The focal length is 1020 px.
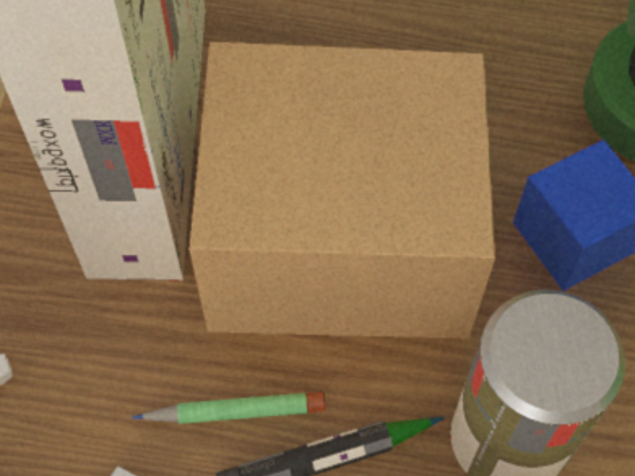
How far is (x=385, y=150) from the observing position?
0.531 meters

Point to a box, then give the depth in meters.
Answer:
(343, 192), 0.518 meters

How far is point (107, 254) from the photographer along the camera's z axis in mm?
577

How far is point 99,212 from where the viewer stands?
0.538m

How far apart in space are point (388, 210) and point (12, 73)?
185 mm

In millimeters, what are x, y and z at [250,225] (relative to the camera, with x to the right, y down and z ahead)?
(-33, -6, 508)

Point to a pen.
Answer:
(239, 408)

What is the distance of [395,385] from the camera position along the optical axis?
0.569 m

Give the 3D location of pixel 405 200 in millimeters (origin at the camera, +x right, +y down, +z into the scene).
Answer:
(44, -19, 516)

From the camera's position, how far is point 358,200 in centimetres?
51.6

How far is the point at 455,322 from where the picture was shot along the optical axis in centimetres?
56.5

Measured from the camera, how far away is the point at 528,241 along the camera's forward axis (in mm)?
612

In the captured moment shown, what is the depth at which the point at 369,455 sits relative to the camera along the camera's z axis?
53.8 cm
